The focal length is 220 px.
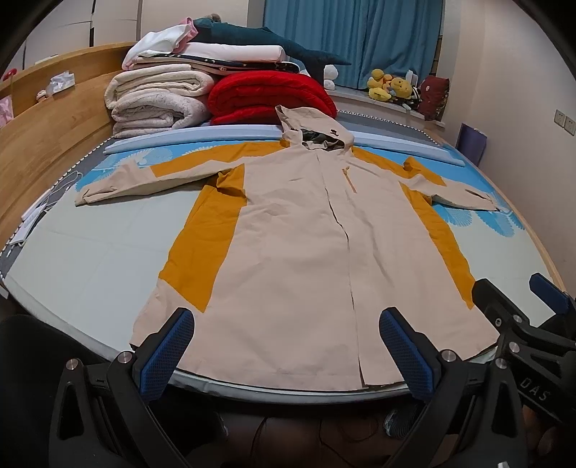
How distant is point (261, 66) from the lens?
76.3 centimetres

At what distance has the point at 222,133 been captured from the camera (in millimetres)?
760

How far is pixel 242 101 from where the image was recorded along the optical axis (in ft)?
2.598

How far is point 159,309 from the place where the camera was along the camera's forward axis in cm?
26.6

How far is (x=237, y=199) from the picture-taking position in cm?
46.5

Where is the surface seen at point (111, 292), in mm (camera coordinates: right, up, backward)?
(-302, -81, -288)

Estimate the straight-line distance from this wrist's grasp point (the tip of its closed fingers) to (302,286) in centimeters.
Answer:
19.2

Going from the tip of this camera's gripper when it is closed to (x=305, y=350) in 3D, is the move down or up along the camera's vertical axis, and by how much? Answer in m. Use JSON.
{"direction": "down", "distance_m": 0.097}

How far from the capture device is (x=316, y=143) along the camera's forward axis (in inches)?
28.36

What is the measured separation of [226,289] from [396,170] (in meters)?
0.670

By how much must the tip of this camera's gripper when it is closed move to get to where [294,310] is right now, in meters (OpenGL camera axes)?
(0.011, -0.055, -0.162)

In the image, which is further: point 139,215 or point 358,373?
point 139,215

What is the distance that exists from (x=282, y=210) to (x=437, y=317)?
351mm

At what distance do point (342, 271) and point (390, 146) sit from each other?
2.598ft

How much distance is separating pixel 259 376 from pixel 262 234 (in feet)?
0.791

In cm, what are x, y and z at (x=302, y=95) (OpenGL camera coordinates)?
(6.7, 61.9, -76.6)

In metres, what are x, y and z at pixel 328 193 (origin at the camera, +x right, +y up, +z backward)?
(0.100, 0.121, -0.506)

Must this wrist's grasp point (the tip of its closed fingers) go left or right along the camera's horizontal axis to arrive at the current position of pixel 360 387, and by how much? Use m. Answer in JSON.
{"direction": "right", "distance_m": 0.089}

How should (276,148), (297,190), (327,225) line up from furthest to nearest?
(276,148) > (297,190) > (327,225)

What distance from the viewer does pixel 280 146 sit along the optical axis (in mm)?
707

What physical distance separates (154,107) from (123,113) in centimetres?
20.9

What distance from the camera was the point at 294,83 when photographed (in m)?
0.728

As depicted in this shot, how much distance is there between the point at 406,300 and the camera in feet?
1.015

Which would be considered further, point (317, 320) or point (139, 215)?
point (139, 215)

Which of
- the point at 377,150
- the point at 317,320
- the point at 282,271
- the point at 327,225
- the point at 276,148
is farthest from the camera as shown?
the point at 377,150

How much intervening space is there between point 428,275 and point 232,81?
0.946 meters
